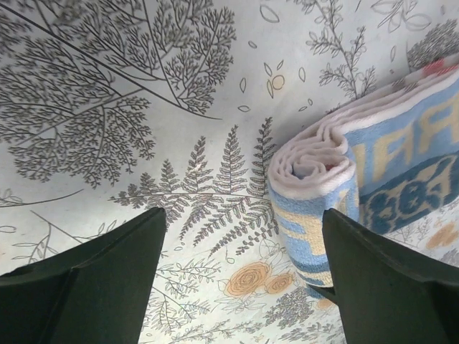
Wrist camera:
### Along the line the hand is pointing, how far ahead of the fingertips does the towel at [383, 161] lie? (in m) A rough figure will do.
0.06

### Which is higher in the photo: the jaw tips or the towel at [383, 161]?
the towel at [383, 161]

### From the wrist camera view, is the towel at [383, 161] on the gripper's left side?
no

